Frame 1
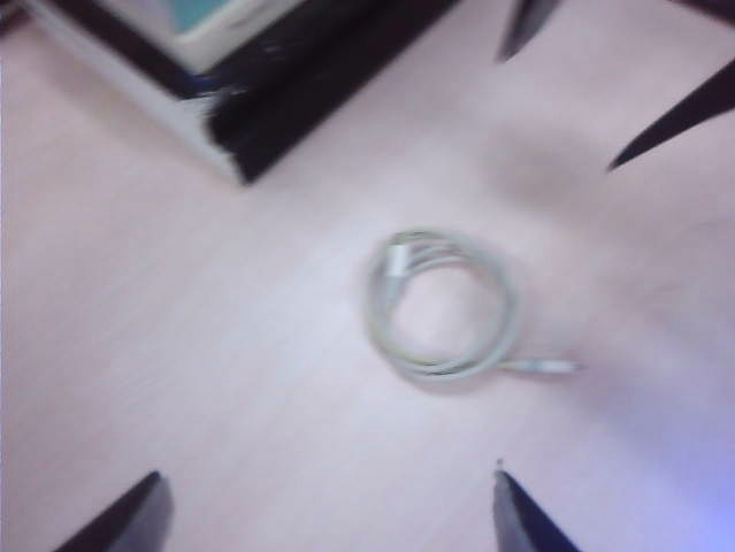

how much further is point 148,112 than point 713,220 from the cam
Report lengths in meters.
0.058

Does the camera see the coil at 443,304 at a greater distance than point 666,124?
yes

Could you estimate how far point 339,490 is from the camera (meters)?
0.232

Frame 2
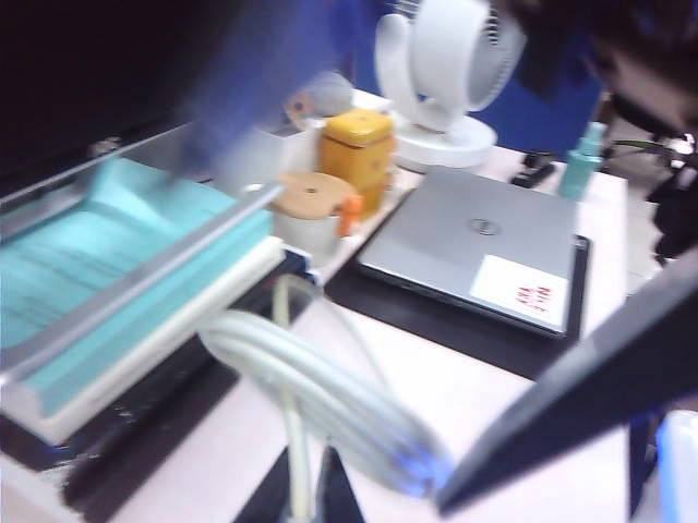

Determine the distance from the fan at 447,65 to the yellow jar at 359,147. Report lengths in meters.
0.237

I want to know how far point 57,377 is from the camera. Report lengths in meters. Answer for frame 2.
0.296

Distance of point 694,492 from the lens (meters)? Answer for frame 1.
0.221

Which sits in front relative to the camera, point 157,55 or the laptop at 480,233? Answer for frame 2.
point 157,55

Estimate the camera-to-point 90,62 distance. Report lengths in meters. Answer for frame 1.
0.348

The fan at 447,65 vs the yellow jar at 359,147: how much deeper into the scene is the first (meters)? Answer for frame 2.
0.133

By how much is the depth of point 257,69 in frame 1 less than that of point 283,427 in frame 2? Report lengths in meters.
0.111

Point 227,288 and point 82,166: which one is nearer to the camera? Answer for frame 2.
point 82,166

